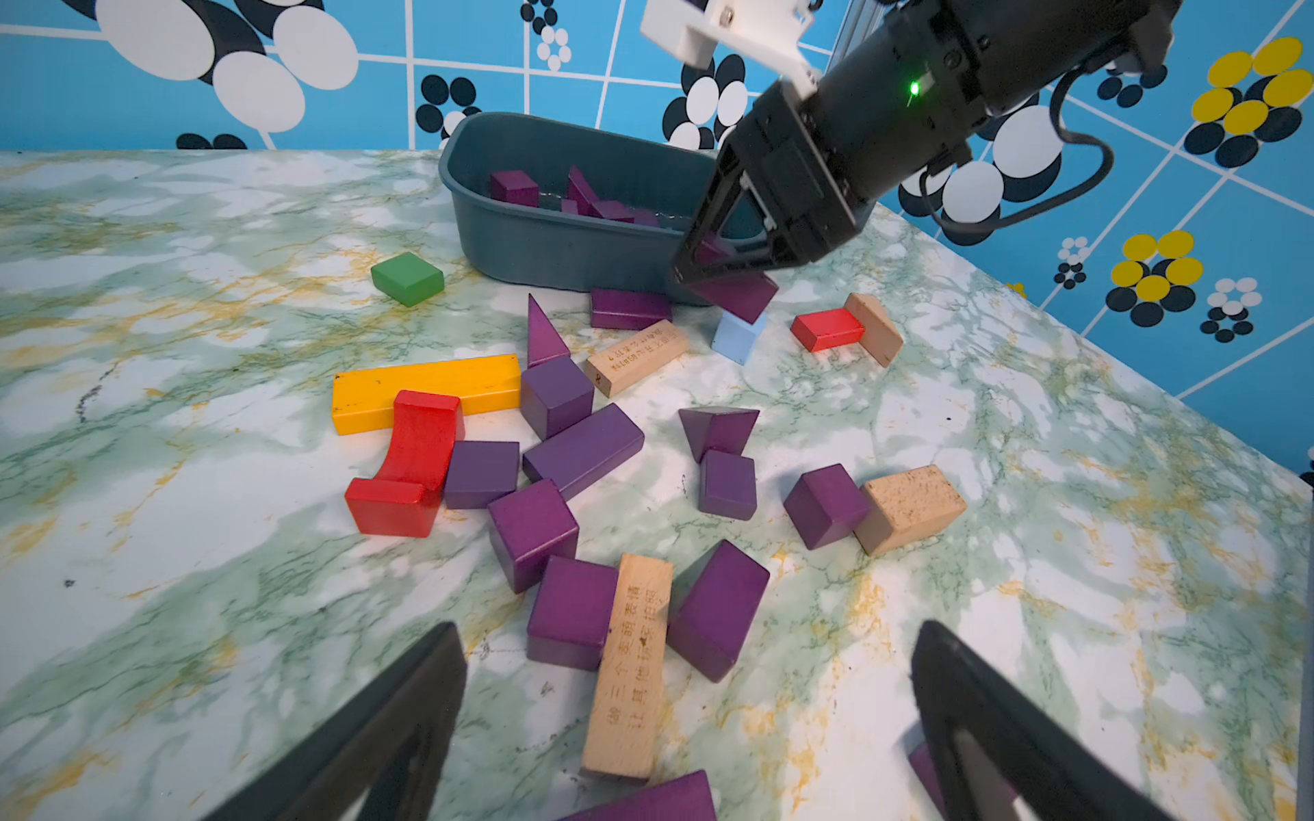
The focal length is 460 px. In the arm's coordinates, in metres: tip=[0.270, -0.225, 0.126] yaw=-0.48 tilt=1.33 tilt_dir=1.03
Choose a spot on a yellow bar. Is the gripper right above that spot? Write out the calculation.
Yellow bar: at (481, 380)
Where the gripper would land: (611, 766)
Offset right in the picture ≈ -0.092 m
Offset up in the picture ≈ 0.161 m
Picture right, in the arm's axes = (cos(yaw), sin(yaw)) = (cos(-0.48), sin(-0.48)) = (0.887, -0.462)
Picture up, in the arm's axes = (-sin(yaw), cos(yaw)) = (0.462, 0.887)
Move = offset right · picture right + offset up · picture up = -0.092 · (0.887, -0.462) + 0.161 · (0.462, 0.887) = (-0.007, 0.185) m
New position = tip + move = (0.270, -0.225) + (-0.007, 0.185) = (0.263, -0.040) m
Distance to move = √((-0.007)² + 0.185²) = 0.185 m
Lined up (within 0.02 m)? 0.185 ≥ 0.02, so no
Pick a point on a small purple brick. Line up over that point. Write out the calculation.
Small purple brick: at (577, 591)
Where the gripper would land: (611, 766)
Offset right in the picture ≈ -0.021 m
Offset up in the picture ≈ 0.049 m
Picture right, in the arm's axes = (cos(yaw), sin(yaw)) = (cos(-0.48), sin(-0.48)) = (0.887, -0.462)
Picture up, in the arm's axes = (-sin(yaw), cos(yaw)) = (0.462, 0.887)
Move = offset right · picture right + offset up · picture up = -0.021 · (0.887, -0.462) + 0.049 · (0.462, 0.887) = (0.004, 0.053) m
New position = tip + move = (0.270, -0.225) + (0.004, 0.053) = (0.274, -0.172) m
Distance to move = √(0.004² + 0.053²) = 0.053 m
Already lined up (within 0.02 m)? 0.053 ≥ 0.02, so no
